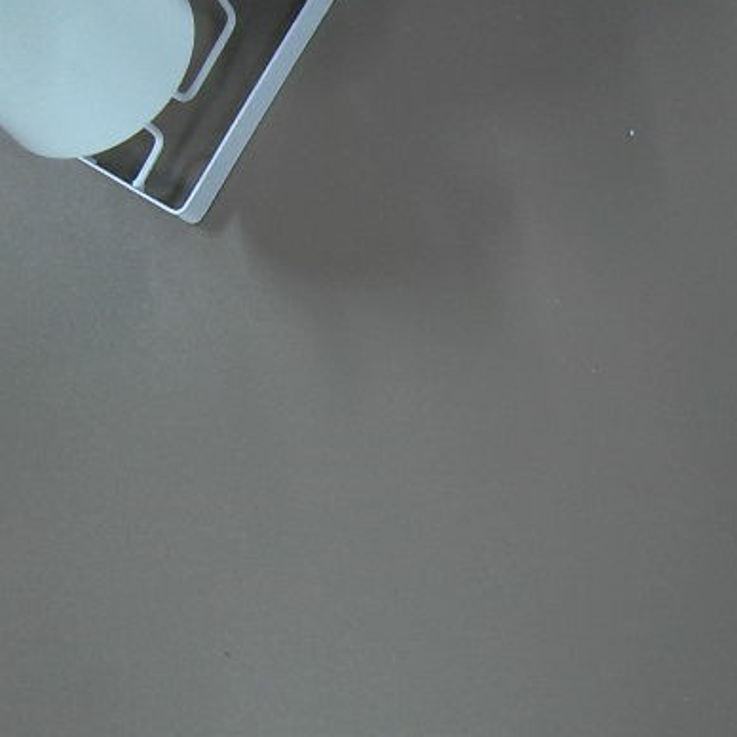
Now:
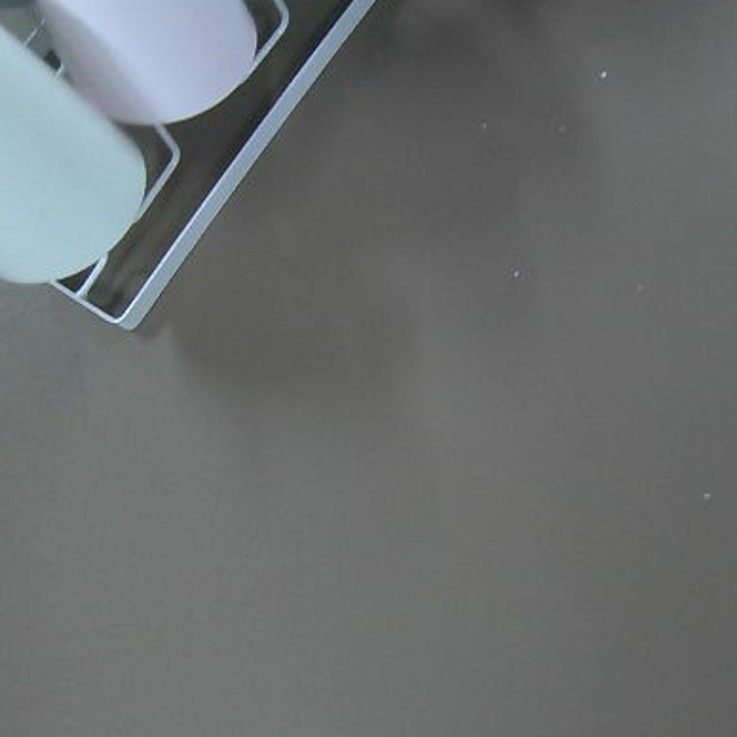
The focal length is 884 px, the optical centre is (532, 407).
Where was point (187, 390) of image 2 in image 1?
[259, 289]
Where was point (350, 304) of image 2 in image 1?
[437, 181]
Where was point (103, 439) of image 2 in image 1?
[172, 348]
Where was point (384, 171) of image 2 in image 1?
[470, 22]
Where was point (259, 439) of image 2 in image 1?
[342, 341]
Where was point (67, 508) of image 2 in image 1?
[138, 425]
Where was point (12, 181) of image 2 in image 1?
[32, 22]
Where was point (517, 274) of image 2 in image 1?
[632, 133]
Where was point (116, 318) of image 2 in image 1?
[177, 209]
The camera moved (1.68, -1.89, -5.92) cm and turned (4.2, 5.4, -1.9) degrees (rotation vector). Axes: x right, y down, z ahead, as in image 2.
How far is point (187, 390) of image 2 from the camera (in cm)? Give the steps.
In image 1: (259, 289)
Lens distortion: small
Corrected for the turn = (259, 289) rotated by (-4.2, -5.4, 1.9) degrees = (170, 341)
Parallax in y = 341 − 390 = -49 px
Pixels from centre = 341 − 407 = -66 px
Depth = (focal length × move down − pixels from centre × move ahead) / parallax = (884 × (-1.89) − (-66) × (-5.92)) / (-49) = (-1670.76 − 390.72) / (-49) = -2061.48 / (-49) = 42.1 cm
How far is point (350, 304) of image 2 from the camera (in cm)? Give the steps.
In image 1: (437, 181)
Lens distortion: small
Corrected for the turn = (437, 181) rotated by (-4.2, -5.4, 1.9) degrees = (360, 242)
Parallax in y = 242 − 304 = -62 px
Pixels from centre = 242 − 407 = -165 px
Depth = (focal length × move down − pixels from centre × move ahead) / parallax = (884 × (-1.89) − (-165) × (-5.92)) / (-62) = (-1670.76 − 976.8) / (-62) = -2647.56 / (-62) = 42.7 cm
